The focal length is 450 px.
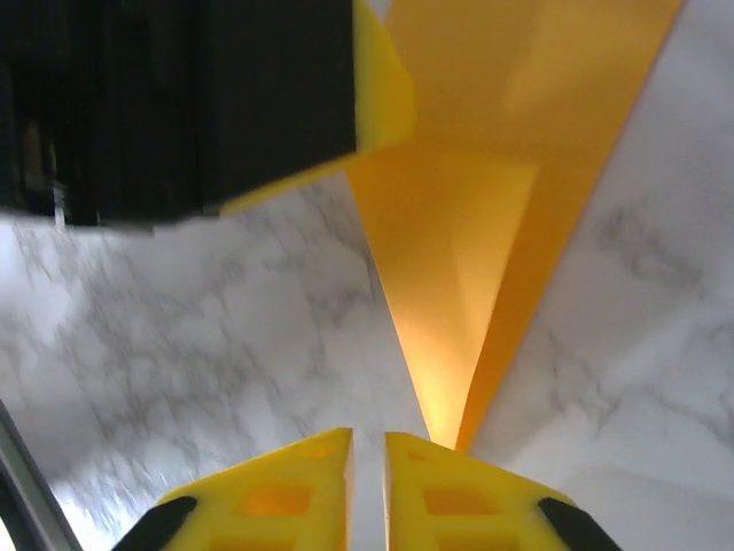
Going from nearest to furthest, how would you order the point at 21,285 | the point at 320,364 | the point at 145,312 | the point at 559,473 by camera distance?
the point at 559,473 → the point at 320,364 → the point at 145,312 → the point at 21,285

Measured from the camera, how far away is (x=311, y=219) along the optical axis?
185mm

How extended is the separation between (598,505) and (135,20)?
0.518 ft

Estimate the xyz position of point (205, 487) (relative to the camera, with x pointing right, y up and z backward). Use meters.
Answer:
(-0.024, -0.031, -0.067)

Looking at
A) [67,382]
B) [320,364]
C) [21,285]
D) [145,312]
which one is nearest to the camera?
[320,364]

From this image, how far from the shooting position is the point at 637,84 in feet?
0.411

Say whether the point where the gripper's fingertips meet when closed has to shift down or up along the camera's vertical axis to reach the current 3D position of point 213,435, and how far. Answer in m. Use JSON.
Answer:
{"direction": "down", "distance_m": 0.035}

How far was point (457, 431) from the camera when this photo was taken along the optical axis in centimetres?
14.2

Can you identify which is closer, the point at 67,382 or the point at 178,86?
the point at 178,86

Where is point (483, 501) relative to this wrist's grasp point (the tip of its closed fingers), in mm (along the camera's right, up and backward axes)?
(17, 2, 24)

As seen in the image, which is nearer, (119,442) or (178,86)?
(178,86)

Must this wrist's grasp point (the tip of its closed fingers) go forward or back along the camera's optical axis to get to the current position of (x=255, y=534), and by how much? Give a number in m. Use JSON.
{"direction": "back", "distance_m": 0.035}

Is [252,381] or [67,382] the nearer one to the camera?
[252,381]

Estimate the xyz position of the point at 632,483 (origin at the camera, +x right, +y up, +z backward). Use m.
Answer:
(0.070, -0.053, -0.117)

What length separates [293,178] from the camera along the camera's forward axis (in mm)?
96

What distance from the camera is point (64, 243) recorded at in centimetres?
30.1

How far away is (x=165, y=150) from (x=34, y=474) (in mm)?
308

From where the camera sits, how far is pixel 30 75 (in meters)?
0.076

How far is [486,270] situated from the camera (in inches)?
5.60

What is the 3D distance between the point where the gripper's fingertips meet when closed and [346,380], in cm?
7.5

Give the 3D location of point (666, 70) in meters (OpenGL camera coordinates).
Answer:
(0.082, 0.057, -0.122)

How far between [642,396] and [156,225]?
4.94 inches

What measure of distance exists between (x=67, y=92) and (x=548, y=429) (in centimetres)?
14.0

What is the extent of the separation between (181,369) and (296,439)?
0.258 ft

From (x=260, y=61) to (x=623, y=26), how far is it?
10.7 centimetres

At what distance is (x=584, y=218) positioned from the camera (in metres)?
0.129

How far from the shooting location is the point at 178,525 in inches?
2.28
